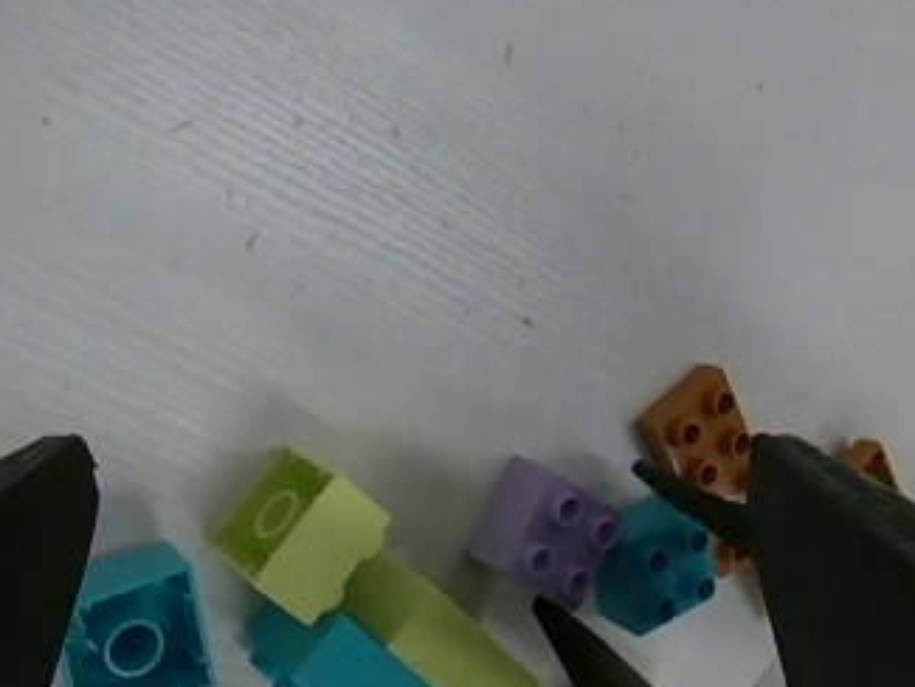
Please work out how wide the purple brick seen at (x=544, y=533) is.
Roughly 3.7 centimeters.
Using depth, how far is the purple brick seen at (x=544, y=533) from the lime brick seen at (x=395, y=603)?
Somewhere around 5.3 centimeters.
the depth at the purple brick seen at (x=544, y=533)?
30.3 centimeters, roughly.
